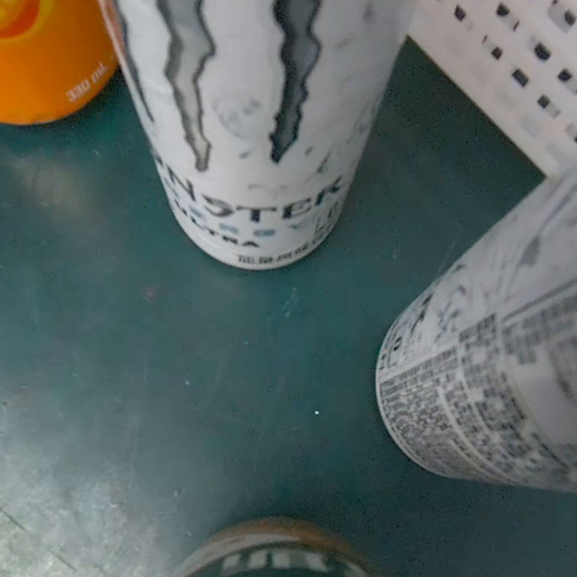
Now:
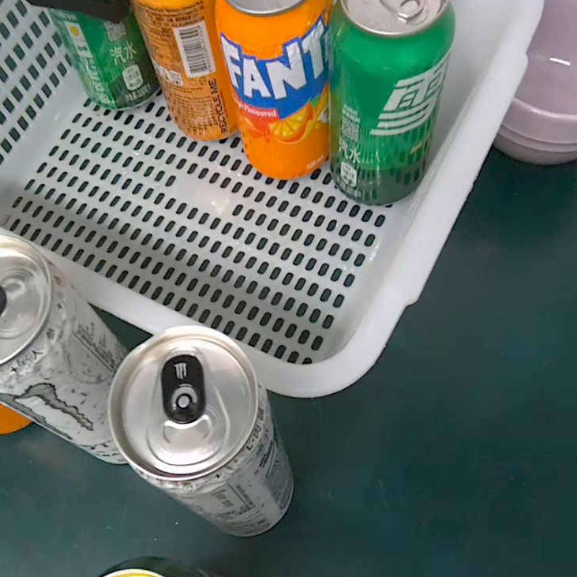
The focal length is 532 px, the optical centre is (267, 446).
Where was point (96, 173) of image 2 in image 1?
out of view
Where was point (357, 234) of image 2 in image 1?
out of view
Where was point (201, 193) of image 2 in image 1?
out of view
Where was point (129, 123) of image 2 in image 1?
out of view
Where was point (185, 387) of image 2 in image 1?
out of view
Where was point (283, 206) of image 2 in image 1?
out of view
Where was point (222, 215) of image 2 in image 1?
out of view
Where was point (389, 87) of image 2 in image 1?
out of view
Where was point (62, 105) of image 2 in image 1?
out of view
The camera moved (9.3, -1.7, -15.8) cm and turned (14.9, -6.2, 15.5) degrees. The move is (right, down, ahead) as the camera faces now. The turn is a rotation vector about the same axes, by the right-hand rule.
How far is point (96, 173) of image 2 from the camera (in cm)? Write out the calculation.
Match in image 1: out of view, so can't triangulate
Depth by eye ≈ 39.8 cm
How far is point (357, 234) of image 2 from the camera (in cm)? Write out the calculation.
Match in image 1: out of view, so can't triangulate
Depth by eye ≈ 37.2 cm
